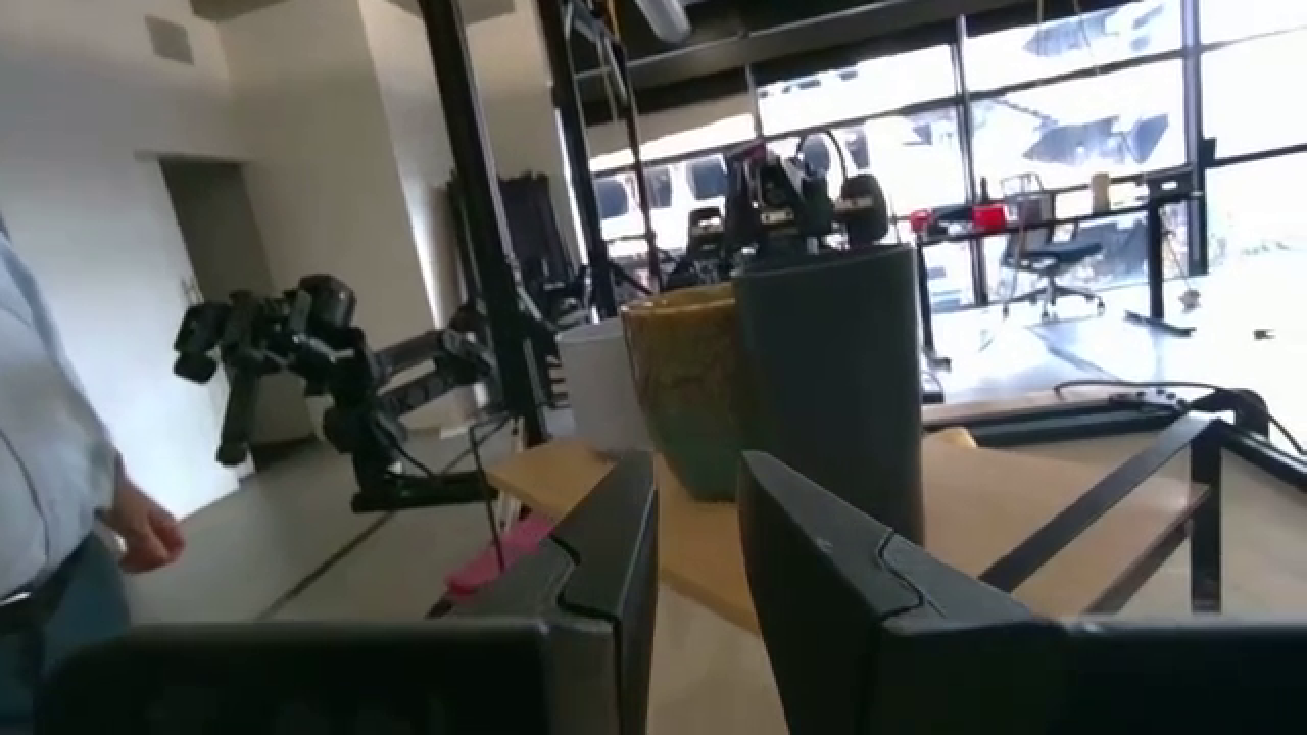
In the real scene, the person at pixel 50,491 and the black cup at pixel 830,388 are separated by 73.4 cm, point to point.
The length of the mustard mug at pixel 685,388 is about 12.4 cm.
